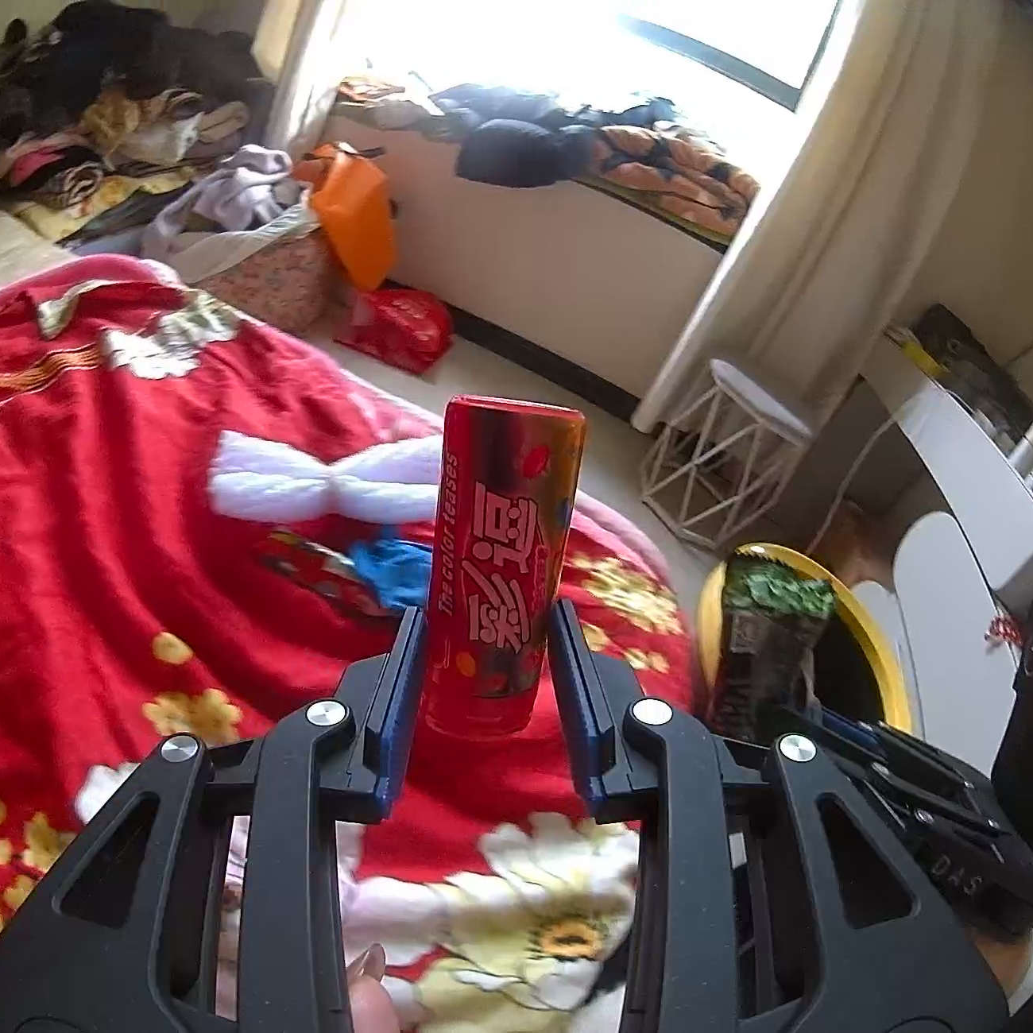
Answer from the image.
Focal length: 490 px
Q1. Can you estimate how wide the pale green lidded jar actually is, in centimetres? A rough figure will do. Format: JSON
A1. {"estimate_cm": null}

Q2. Point to the red tube. Format: JSON
A2. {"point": [502, 555]}

